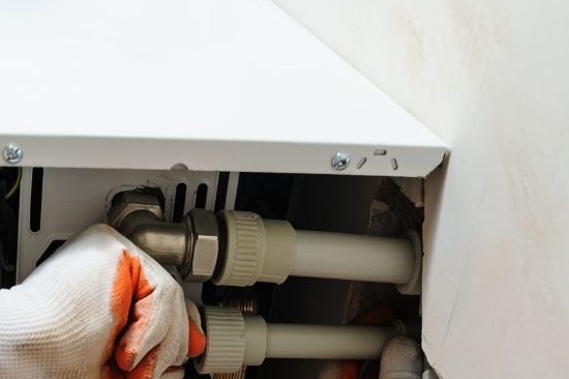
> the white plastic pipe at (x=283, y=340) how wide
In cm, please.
2.2
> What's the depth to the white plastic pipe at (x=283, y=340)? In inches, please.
39.1
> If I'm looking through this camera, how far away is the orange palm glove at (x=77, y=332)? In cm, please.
91.4
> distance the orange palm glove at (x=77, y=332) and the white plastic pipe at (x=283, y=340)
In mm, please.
164
